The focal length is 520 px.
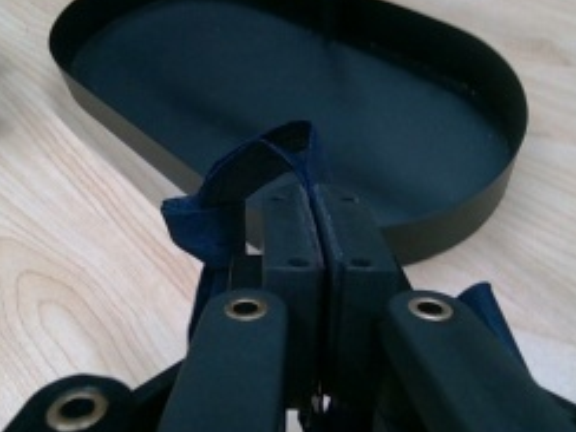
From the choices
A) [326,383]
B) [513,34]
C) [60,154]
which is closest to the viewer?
[326,383]

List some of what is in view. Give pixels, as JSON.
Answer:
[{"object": "strap", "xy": [232, 180]}]

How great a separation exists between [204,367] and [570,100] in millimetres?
273

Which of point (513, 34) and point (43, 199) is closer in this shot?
point (43, 199)

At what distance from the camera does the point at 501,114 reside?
25.4 cm

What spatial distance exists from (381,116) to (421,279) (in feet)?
0.33

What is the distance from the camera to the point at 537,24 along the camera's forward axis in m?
0.32

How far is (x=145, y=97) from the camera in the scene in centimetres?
30.2

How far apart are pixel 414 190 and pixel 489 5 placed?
17.7cm

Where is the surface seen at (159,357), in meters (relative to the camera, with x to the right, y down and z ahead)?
(-0.050, 0.054, 0.196)

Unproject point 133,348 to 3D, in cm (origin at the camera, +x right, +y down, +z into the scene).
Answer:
(-6.1, 5.2, 19.9)

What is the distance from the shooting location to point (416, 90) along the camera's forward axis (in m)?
0.28

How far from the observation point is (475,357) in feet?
0.20

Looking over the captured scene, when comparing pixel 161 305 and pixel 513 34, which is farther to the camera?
pixel 513 34

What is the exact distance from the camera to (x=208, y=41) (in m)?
0.33

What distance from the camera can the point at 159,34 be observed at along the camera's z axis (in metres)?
0.35

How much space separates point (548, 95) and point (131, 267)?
229mm

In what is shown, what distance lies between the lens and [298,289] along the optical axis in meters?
0.08
